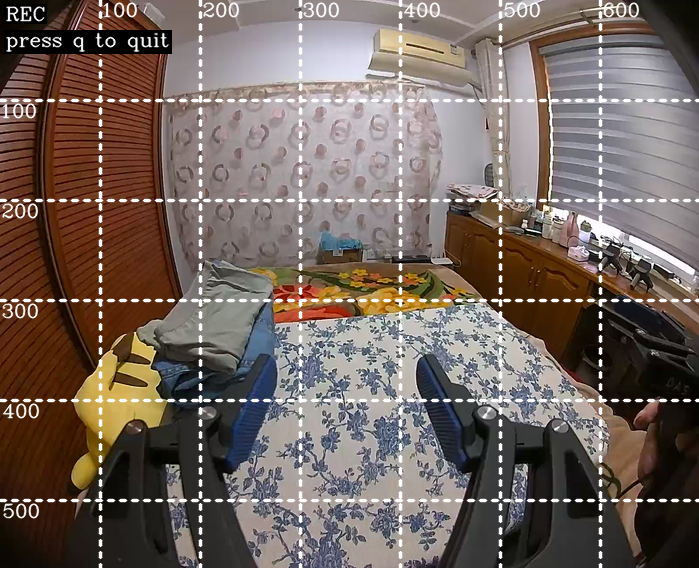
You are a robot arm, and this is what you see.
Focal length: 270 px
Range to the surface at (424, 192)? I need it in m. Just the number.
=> 2.115
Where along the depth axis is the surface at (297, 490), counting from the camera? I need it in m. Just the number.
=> 0.234
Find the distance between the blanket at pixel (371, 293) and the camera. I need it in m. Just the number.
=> 1.295
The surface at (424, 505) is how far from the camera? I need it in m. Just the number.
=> 0.212
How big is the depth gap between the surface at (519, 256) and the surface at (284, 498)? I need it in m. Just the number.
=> 1.224
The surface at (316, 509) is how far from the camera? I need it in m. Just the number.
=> 0.212
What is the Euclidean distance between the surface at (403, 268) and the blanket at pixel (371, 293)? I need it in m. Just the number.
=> 0.409
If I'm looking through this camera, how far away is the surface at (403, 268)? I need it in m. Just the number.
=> 1.602
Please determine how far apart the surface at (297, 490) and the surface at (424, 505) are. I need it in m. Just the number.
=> 0.140
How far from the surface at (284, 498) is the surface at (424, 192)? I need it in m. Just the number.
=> 2.286
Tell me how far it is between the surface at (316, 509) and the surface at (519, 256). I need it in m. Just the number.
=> 1.727
